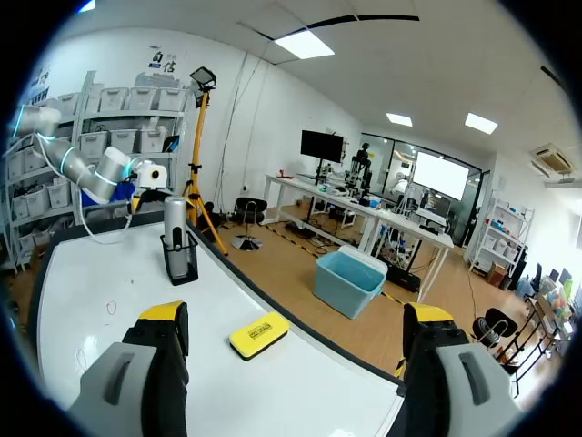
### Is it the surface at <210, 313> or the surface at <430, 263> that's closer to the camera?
The surface at <210, 313>.

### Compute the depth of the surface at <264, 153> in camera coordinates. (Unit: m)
3.09 m.

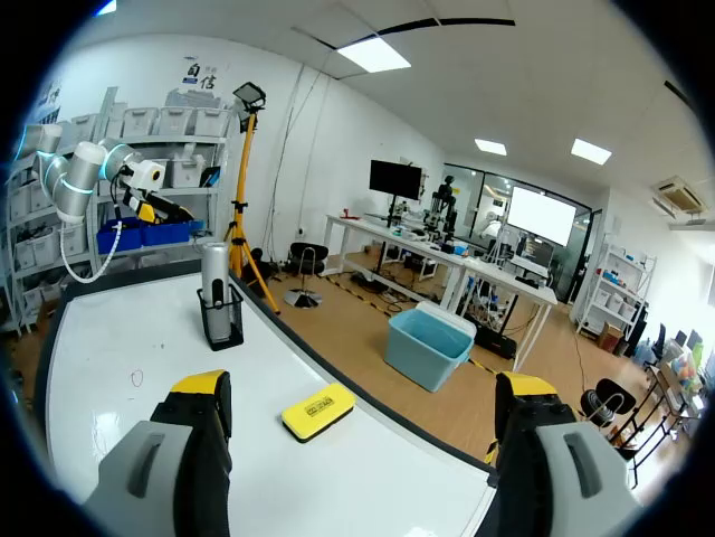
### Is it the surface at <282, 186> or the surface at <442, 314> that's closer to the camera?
The surface at <442, 314>.

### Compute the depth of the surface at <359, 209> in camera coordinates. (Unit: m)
3.74 m.

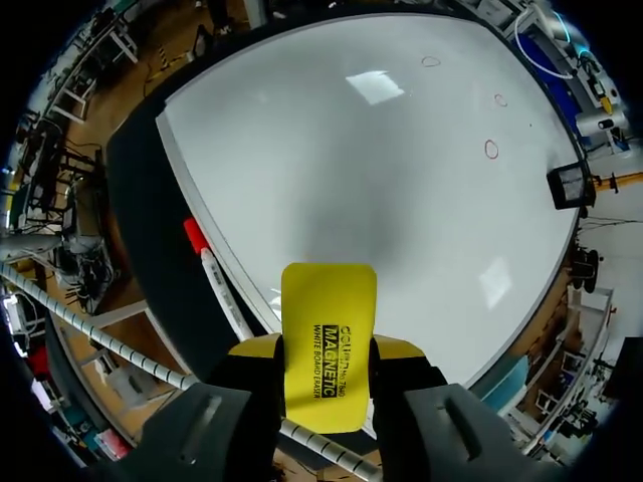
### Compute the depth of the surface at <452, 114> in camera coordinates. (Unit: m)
0.20 m.

